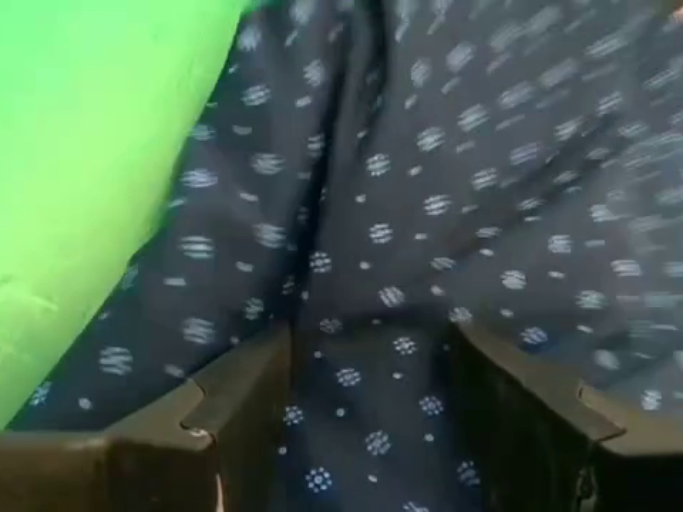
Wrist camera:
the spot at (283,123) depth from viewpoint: 10.6 cm
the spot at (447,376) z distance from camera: 10.3 cm
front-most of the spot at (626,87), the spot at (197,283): the spot at (197,283)
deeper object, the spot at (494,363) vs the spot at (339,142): the spot at (339,142)
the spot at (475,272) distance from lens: 11.2 cm
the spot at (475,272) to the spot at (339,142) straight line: 4.5 cm
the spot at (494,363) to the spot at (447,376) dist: 2.4 cm
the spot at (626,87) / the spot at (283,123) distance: 11.0 cm
